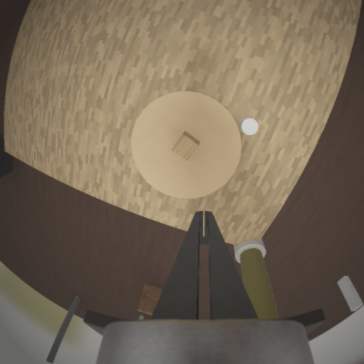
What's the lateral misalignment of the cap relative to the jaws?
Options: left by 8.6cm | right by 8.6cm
right by 8.6cm
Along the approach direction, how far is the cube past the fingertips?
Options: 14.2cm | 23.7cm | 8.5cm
23.7cm
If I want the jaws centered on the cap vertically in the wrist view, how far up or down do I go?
up by 1.8cm
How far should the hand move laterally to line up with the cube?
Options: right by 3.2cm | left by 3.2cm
left by 3.2cm
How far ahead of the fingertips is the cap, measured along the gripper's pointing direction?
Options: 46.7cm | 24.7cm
24.7cm
